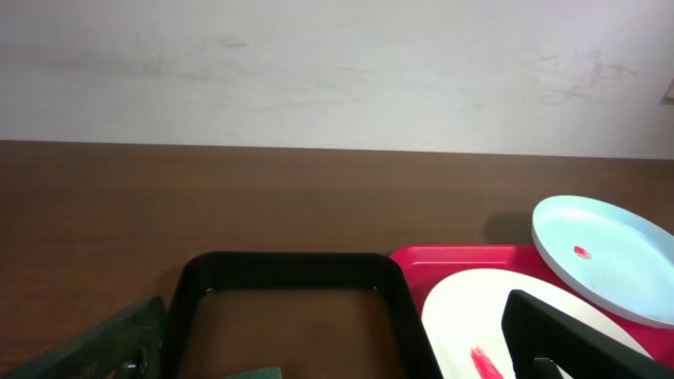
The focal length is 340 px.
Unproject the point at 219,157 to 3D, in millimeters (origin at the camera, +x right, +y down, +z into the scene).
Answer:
(-193, -54, 558)

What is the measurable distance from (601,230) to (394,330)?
334 mm

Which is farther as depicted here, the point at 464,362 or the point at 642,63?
the point at 642,63

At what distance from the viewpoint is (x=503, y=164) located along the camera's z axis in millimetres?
663

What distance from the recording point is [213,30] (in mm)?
512

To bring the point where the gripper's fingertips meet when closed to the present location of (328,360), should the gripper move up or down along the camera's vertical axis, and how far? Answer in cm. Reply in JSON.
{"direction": "down", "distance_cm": 9.8}

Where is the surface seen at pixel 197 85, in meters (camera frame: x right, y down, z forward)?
(-0.226, -0.168, 0.548)

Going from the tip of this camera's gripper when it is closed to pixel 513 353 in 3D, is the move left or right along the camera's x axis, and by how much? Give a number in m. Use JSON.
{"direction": "right", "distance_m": 0.048}

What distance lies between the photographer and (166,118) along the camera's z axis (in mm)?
564

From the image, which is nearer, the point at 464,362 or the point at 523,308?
the point at 523,308

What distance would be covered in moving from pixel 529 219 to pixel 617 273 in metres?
0.126

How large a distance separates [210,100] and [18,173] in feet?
0.899

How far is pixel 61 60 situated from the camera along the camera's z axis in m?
0.498

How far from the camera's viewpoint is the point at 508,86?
640 mm

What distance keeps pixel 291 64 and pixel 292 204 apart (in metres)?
0.244

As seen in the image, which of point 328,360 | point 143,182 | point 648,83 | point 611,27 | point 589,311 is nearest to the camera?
point 328,360

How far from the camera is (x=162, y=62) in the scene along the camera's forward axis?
0.522 metres

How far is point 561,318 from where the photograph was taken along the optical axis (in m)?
0.074

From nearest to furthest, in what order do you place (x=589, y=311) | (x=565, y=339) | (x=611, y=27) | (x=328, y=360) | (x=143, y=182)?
(x=565, y=339) → (x=328, y=360) → (x=589, y=311) → (x=143, y=182) → (x=611, y=27)

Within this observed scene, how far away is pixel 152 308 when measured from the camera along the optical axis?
88mm

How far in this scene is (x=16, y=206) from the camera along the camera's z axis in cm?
39.2

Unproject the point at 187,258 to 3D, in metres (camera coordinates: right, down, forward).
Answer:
(-0.153, 0.070, 0.349)

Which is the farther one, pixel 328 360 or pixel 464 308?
pixel 464 308

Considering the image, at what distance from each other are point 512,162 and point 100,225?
27.13 inches

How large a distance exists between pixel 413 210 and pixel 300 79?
0.936 feet

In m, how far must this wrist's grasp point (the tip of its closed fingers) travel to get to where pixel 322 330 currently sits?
0.211

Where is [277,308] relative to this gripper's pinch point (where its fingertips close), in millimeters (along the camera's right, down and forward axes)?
(-52, 71, 207)
